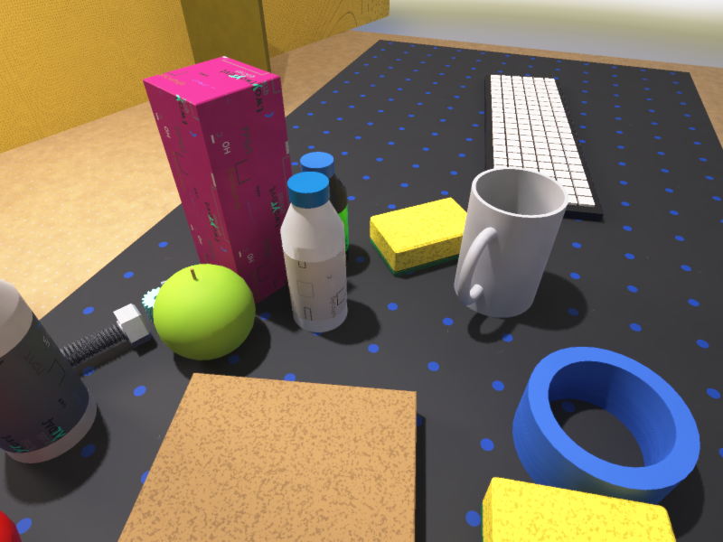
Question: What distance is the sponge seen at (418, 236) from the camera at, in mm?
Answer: 452mm

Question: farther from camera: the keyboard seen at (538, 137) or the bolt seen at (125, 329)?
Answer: the keyboard

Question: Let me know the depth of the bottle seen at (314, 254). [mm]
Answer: 344mm

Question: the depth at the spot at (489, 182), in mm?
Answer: 401mm

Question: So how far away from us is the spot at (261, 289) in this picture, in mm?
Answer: 425mm

